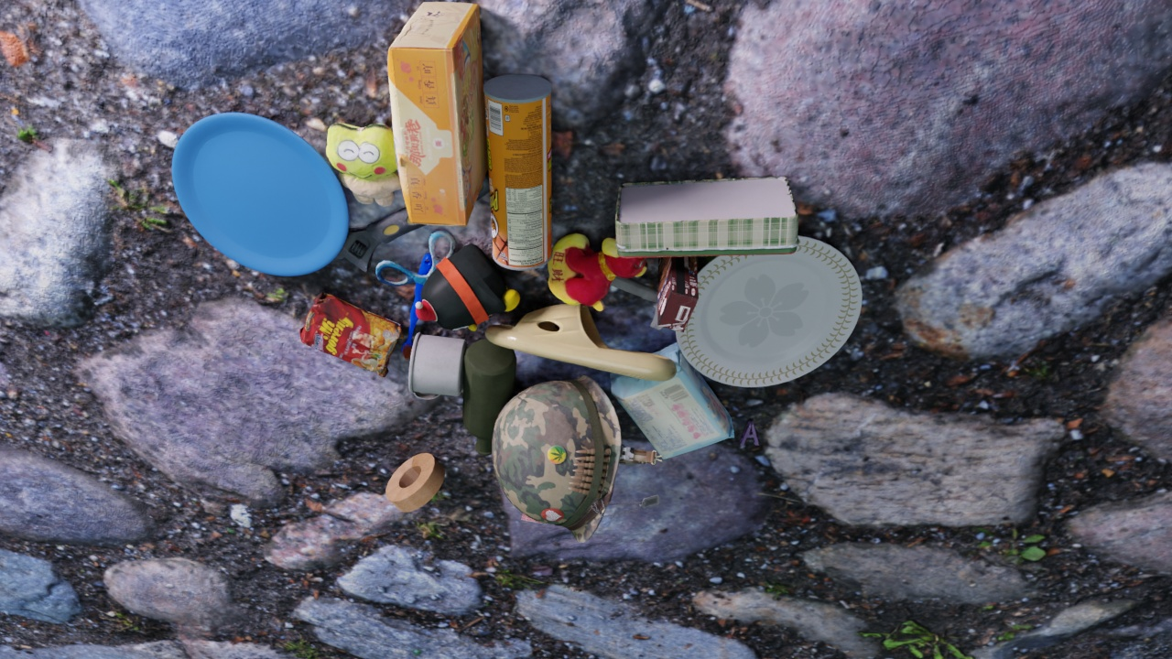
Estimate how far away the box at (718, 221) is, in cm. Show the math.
Edges: (615, 220), (796, 214)
Physical span across the view ≈ 21.0 cm
Apparent span = sqrt((796 - 615)^2 + (220 - 214)^2) = 181 px
Focal length ≈ 840 px
Distance = focal length * physical span / apparent span = 840 * 21.0 / 181 = 97.5 cm
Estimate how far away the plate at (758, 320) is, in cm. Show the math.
Edges: (678, 331), (853, 330)
Physical span across the view ≈ 22.7 cm
Apparent span = sqrt((853 - 678)^2 + (331 - 330)^2) = 175 px
Distance = focal length * physical span / apparent span = 840 * 22.7 / 175 = 109.0 cm
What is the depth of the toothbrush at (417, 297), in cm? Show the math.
Edges: (429, 254), (403, 354)
Physical span across the view ≈ 14.1 cm
Apparent span = sqrt((429 - 403)^2 + (354 - 254)^2) = 103 px
Distance = focal length * physical span / apparent span = 840 * 14.1 / 103 = 115.0 cm
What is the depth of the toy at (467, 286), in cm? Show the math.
Edges: (418, 319), (490, 259)
Physical span across the view ≈ 11.8 cm
Apparent span = sqrt((490 - 418)^2 + (319 - 259)^2) = 94 px
Distance = focal length * physical span / apparent span = 840 * 11.8 / 94 = 105.4 cm
